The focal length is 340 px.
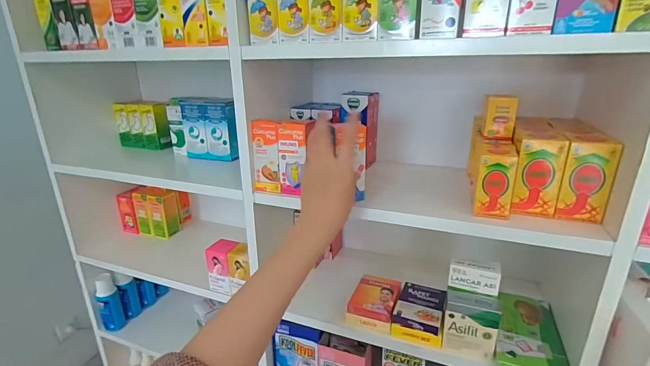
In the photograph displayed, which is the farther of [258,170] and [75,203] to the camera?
[75,203]

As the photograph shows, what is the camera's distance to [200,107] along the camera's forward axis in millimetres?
702

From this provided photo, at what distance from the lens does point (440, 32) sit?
399mm

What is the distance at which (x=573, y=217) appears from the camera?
43.2 centimetres

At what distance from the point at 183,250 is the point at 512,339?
0.84m

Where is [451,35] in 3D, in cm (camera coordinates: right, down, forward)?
(14.7, -17.1, 39.6)

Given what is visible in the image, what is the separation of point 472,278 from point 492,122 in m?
0.23

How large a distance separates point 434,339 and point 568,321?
0.29m

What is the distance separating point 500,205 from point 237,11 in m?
0.43

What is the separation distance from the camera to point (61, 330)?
1.64 metres

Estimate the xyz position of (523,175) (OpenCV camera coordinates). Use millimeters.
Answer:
(254, -10, 437)

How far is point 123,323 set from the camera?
34.14 inches

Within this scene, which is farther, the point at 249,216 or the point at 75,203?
the point at 75,203

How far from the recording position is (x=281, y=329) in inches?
25.87

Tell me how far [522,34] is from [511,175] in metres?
0.16

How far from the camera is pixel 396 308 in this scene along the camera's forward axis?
0.55 meters

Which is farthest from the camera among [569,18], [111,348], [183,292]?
[183,292]

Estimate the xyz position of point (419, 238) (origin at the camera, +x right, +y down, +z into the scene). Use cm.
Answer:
(19.3, 11.4, 69.6)

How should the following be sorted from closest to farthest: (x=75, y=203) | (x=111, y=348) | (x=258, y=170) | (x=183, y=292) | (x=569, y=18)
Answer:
1. (x=569, y=18)
2. (x=258, y=170)
3. (x=75, y=203)
4. (x=111, y=348)
5. (x=183, y=292)

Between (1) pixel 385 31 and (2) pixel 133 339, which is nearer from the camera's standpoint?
(1) pixel 385 31

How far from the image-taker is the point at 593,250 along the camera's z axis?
1.326 ft

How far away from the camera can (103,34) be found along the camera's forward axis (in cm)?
58.8

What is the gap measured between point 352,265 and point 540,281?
361 millimetres
